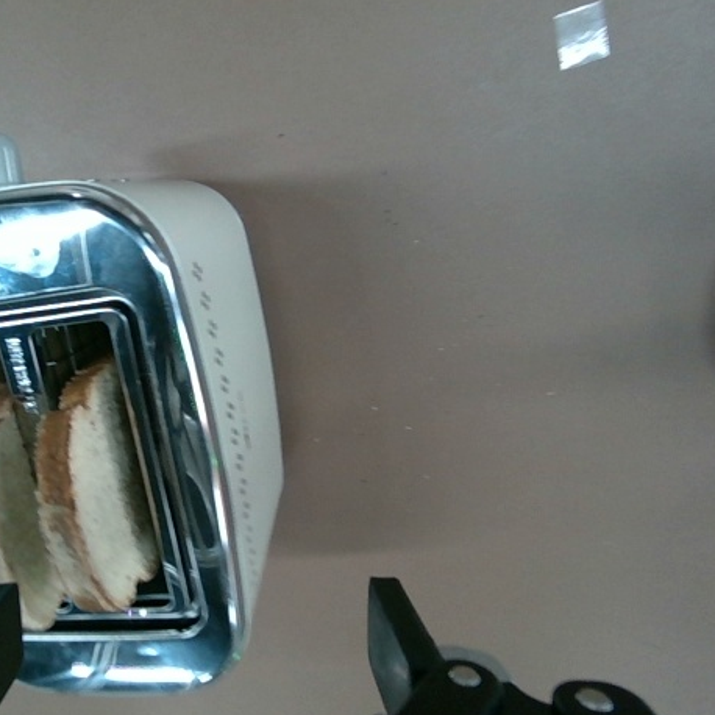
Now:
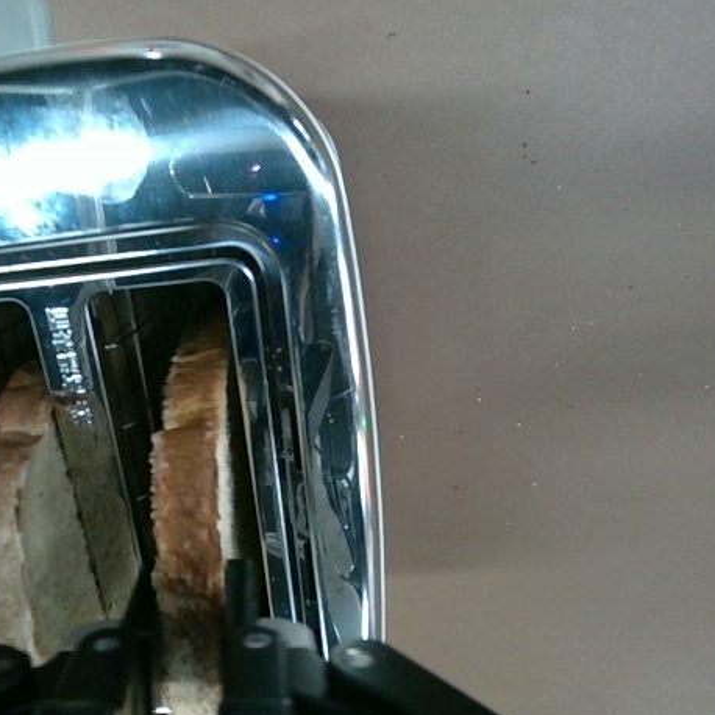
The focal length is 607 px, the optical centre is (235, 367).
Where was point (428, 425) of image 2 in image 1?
[336, 429]
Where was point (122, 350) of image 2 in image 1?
[65, 366]
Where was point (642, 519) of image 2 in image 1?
[516, 504]
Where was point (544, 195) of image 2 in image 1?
[406, 248]
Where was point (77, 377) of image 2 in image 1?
[26, 381]
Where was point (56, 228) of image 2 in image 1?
[9, 292]
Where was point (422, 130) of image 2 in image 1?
[310, 202]
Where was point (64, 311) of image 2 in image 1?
[17, 341]
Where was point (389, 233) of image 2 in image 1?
[292, 279]
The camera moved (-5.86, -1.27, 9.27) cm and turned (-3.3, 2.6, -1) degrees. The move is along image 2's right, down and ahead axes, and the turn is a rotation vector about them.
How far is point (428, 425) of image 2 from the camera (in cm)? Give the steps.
Same point in image 1: (336, 429)
Lens distortion: small
Corrected for the turn = (336, 429) rotated by (3.3, -2.6, 1) degrees = (307, 395)
Disparity in x = 307 - 428 = -121 px
Pixels from centre = 307 - 235 = 72 px
Depth = (focal length * move right - pixels from centre * move ahead) / disparity = (607 * (-5.86) - 72 * 9.27) / (-121) = (-3557.02 - 667.44) / (-121) = -4224.46 / (-121) = 34.9 cm
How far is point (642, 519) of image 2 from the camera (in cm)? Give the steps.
Same point in image 1: (516, 504)
Lens distortion: small
Corrected for the turn = (516, 504) rotated by (3.3, -2.6, 1) degrees = (478, 470)
Disparity in x = 478 - 642 = -164 px
Pixels from centre = 478 - 235 = 243 px
Depth = (focal length * move right - pixels from centre * move ahead) / disparity = (607 * (-5.86) - 243 * 9.27) / (-164) = (-3557.02 - 2252.61) / (-164) = -5809.63 / (-164) = 35.4 cm
